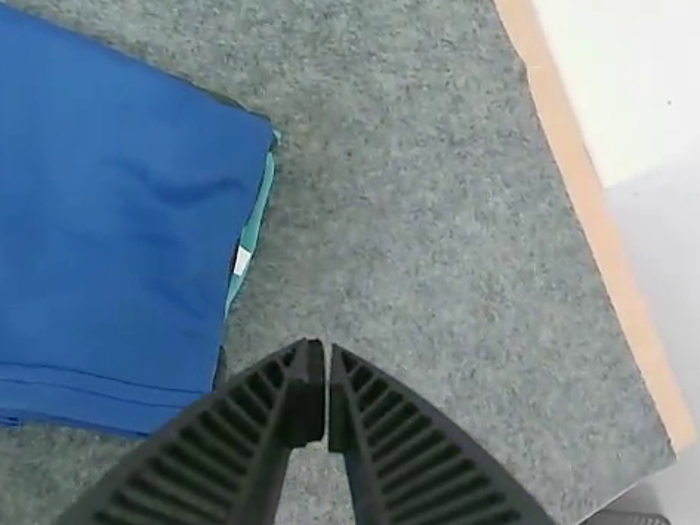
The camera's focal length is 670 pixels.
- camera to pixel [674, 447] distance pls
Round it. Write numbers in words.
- forty-six centimetres
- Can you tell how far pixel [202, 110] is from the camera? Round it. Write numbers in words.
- thirty-one centimetres
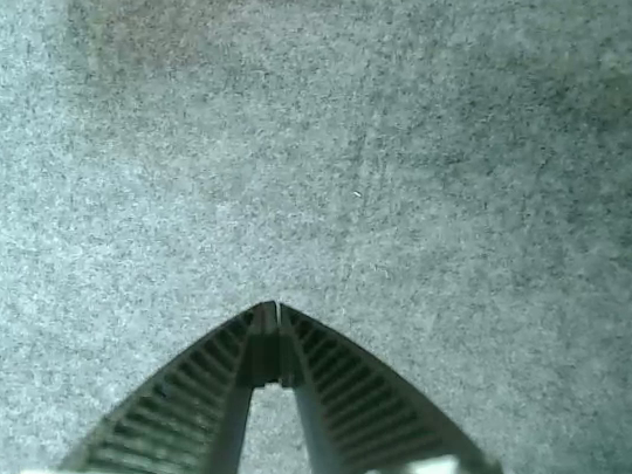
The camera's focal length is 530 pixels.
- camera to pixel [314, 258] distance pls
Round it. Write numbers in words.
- twenty-six centimetres
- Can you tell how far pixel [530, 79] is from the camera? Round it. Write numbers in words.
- twenty-four centimetres
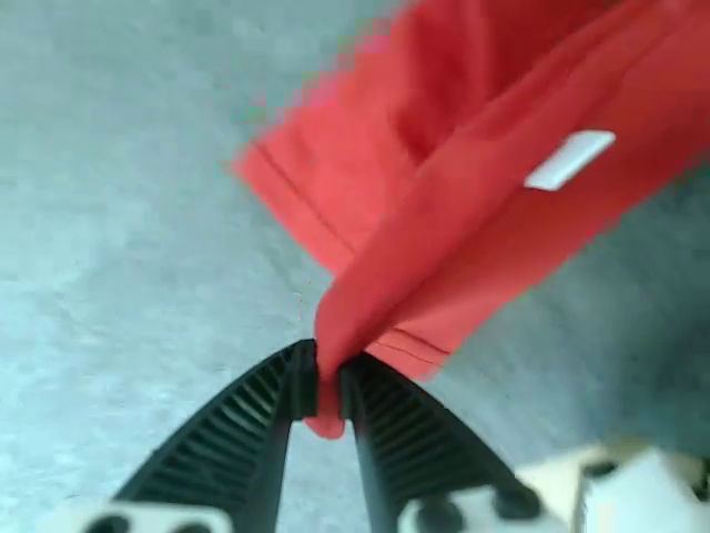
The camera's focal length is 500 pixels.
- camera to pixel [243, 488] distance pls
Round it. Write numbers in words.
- eight centimetres
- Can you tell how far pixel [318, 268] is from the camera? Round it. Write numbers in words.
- twenty-seven centimetres
